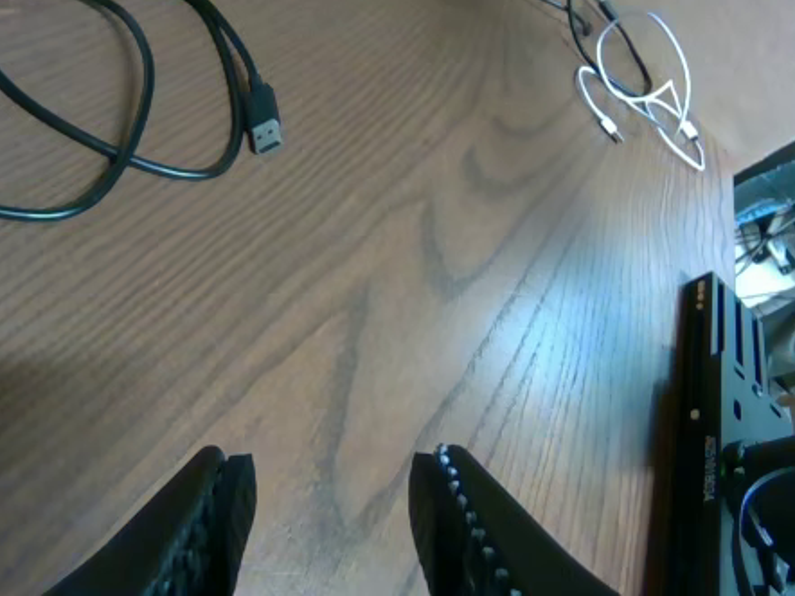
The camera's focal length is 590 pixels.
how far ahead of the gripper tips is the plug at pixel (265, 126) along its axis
Roughly 200 millimetres ahead of the tips.
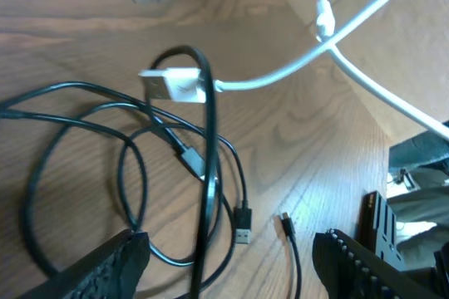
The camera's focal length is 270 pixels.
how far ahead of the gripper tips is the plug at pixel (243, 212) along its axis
Roughly 136 millimetres ahead of the tips.
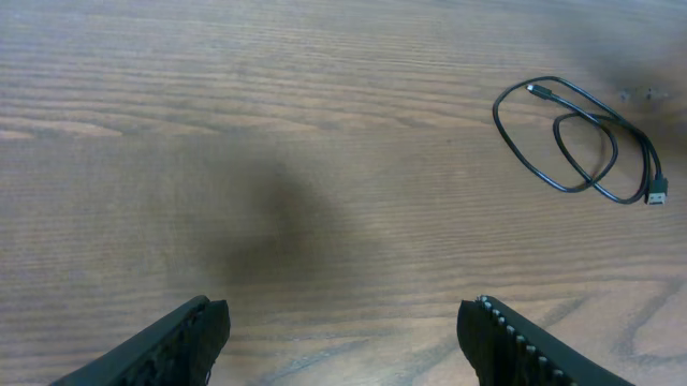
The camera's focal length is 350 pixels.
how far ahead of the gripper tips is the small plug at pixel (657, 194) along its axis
Roughly 249 millimetres ahead of the tips.
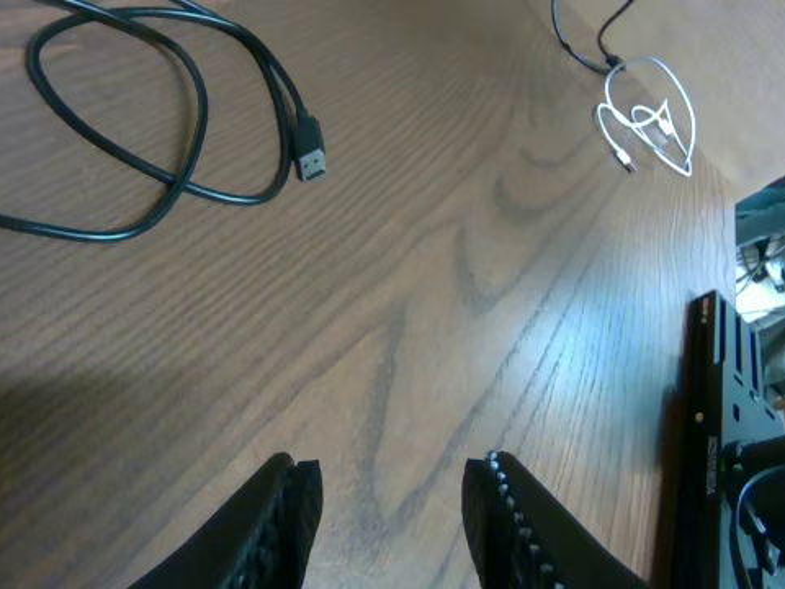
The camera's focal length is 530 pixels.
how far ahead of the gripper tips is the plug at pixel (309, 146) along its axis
Roughly 204 millimetres ahead of the tips.
